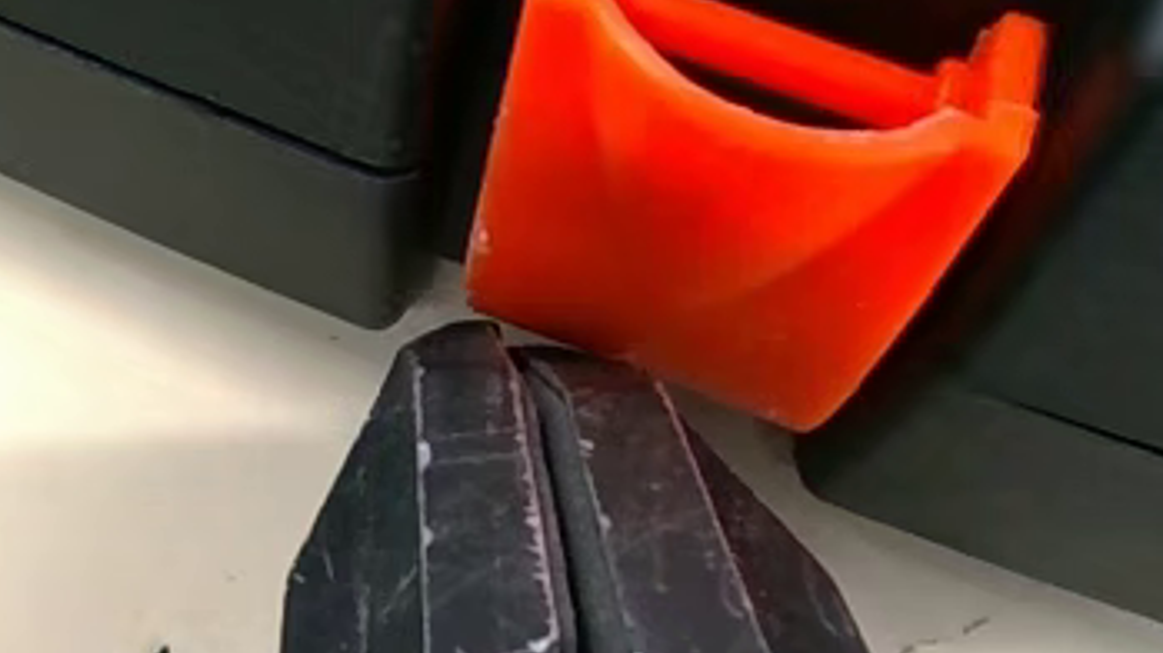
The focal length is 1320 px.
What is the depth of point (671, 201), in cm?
7.1
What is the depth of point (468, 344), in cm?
8.5
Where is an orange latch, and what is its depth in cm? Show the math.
Pixel: (751, 228)
Endpoints: (503, 84), (963, 242)
Apparent size = √((963 − 503)² + (242 − 84)²) = 486 px
True size ≈ 2.5 cm
Distance from the camera = focal length × true size / apparent size = 1320 × 2.5 / 486 = 6.8 cm
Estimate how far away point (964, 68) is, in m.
0.07
